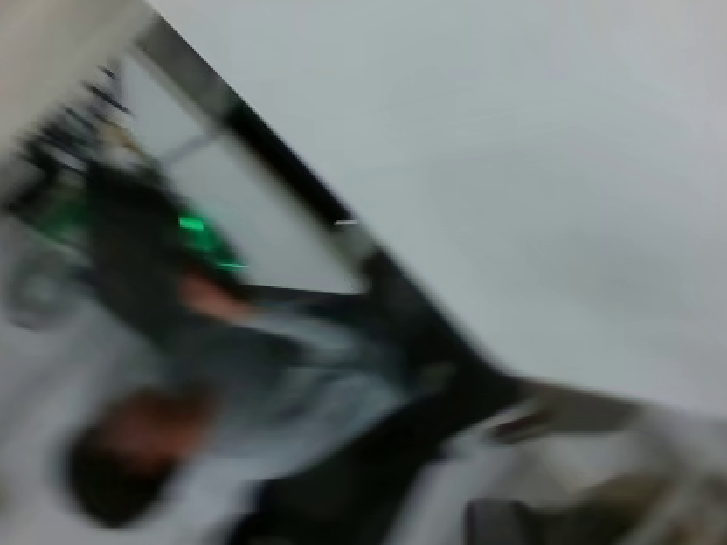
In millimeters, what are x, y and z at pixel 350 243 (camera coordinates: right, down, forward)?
(-20, -44, 1600)

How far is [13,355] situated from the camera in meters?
2.997

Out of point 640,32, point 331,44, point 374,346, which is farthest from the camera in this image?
point 374,346

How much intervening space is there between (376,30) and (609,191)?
15.7cm

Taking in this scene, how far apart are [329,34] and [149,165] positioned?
1283mm

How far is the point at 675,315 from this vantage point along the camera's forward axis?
24.20 inches

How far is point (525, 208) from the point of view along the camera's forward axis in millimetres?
643

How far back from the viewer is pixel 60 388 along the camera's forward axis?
3.013 m

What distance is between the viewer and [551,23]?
1.574ft

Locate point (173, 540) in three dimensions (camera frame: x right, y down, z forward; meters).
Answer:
(-0.526, 0.745, 2.936)

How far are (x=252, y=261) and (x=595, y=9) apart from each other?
1480 mm

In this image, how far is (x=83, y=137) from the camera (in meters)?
2.136

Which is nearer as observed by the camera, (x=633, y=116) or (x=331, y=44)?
(x=633, y=116)

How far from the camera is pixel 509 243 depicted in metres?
0.702

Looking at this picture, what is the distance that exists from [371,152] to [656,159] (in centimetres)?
27.1

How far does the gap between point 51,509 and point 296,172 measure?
1.736 metres

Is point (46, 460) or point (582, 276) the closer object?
point (582, 276)

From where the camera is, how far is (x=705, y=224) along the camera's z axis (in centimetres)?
52.1

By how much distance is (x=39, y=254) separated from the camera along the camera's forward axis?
2.997m

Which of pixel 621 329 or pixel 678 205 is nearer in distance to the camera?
pixel 678 205

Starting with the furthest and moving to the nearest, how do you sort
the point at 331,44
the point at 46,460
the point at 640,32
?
the point at 46,460 > the point at 331,44 > the point at 640,32

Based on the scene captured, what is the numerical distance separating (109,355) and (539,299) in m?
2.493

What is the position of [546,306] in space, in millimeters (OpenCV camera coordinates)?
(126, 24, 738)
